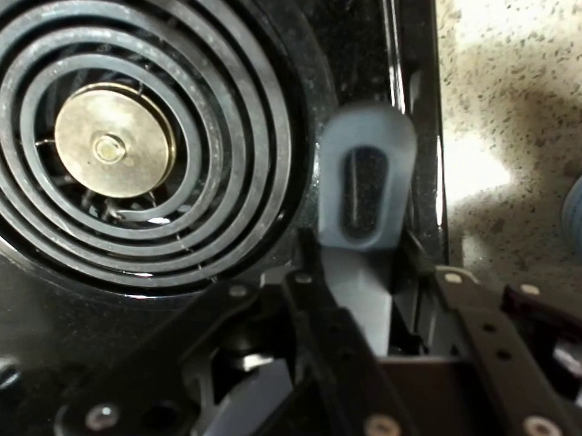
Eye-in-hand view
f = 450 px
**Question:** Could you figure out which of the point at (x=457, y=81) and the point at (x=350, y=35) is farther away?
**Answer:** point at (x=457, y=81)

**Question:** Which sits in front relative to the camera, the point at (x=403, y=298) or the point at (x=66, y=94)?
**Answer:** point at (x=403, y=298)

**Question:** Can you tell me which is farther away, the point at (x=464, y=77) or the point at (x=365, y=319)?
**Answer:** point at (x=464, y=77)

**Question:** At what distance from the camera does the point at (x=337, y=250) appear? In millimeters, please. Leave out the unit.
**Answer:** 160

